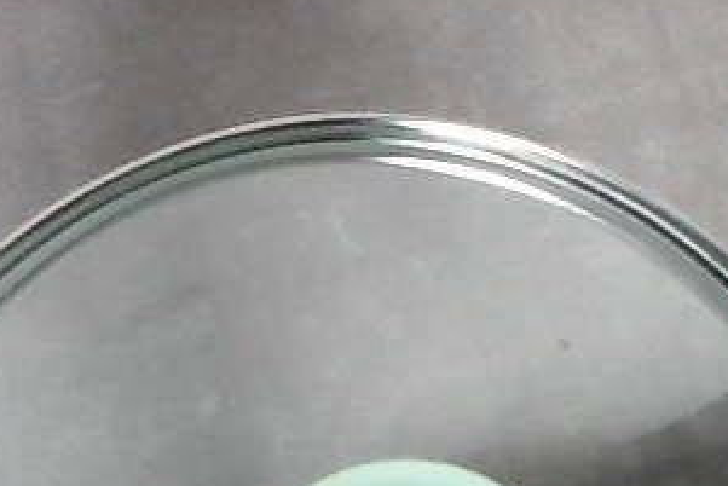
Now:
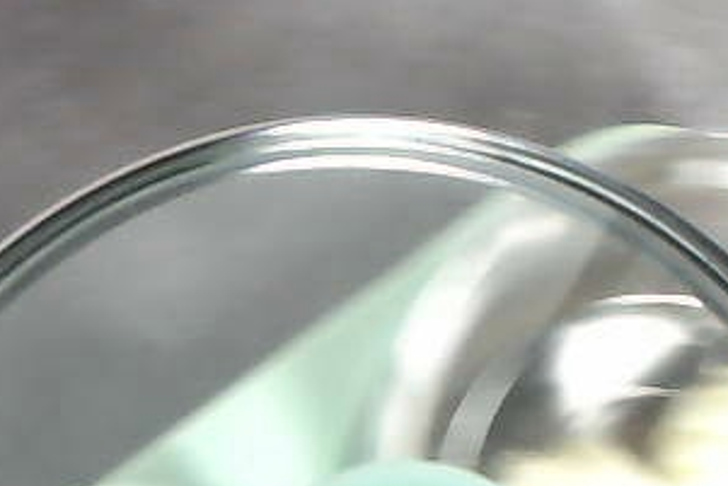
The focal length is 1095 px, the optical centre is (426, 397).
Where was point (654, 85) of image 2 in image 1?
out of view
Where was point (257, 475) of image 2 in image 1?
out of view
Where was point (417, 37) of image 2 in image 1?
out of view
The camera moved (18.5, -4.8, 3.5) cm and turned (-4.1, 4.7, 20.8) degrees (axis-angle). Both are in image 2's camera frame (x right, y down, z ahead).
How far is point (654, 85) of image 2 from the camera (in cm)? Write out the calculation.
Match in image 1: out of view, so can't triangulate
Depth ≈ 38.4 cm
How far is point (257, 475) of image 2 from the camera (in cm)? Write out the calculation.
Match in image 1: out of view, so can't triangulate
Depth ≈ 29.3 cm
